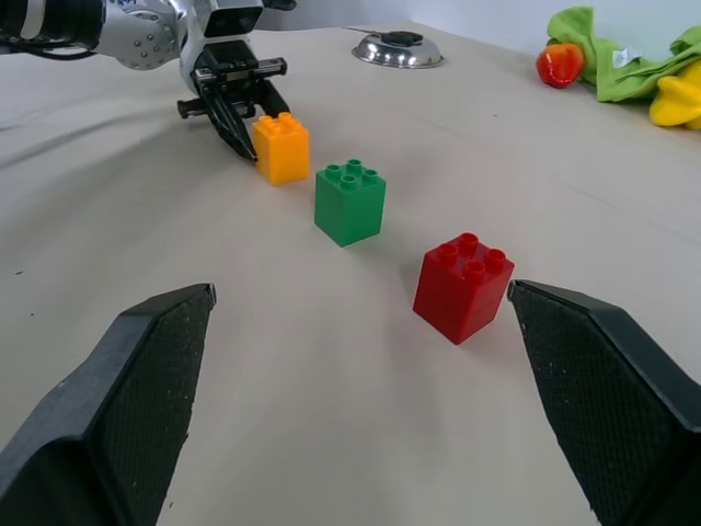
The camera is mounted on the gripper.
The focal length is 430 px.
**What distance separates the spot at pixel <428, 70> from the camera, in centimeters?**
61.8 centimeters.

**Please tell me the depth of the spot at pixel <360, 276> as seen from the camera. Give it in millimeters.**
254 millimeters.

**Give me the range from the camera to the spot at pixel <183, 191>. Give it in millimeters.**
322 millimeters.

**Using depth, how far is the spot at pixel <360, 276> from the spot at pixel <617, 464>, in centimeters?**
19.3 centimeters.

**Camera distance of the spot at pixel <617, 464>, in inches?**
2.6 inches.

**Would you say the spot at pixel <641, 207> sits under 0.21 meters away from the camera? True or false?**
False.

